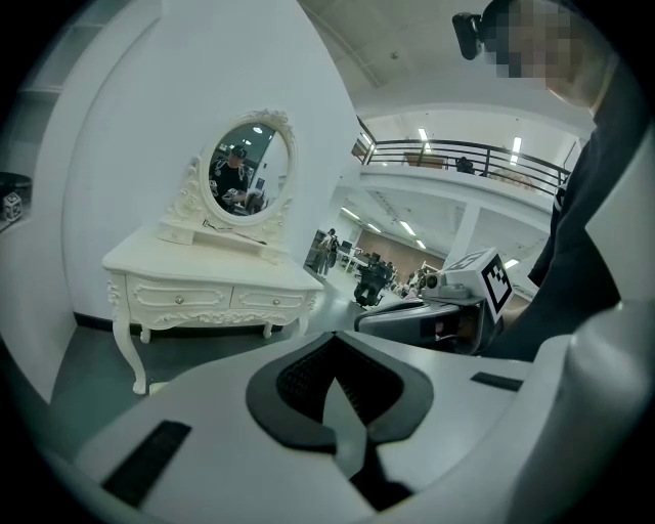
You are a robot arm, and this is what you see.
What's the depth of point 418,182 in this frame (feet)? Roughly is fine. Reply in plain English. I'd estimate 8 ft.
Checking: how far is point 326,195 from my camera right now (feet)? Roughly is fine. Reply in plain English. Estimated at 4 ft.
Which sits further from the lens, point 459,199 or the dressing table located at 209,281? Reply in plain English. Farther: point 459,199
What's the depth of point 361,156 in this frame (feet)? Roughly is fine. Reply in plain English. Maybe 11 ft.
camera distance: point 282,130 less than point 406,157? yes
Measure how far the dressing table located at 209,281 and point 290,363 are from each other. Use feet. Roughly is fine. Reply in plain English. I get 2 ft.
